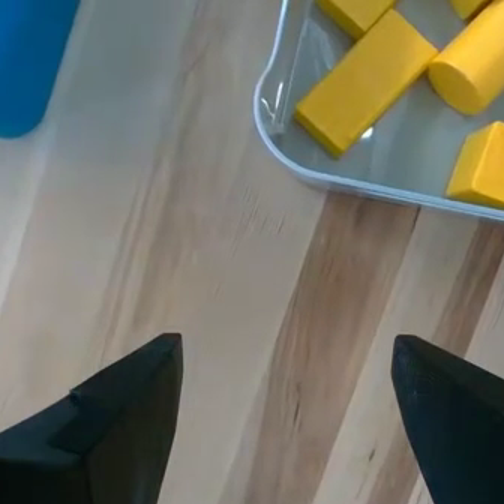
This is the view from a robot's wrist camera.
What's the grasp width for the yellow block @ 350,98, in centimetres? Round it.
Around 3 centimetres across.
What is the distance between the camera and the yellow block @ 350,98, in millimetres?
It's 209 millimetres away.
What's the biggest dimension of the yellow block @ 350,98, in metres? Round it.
Estimated 0.06 metres.
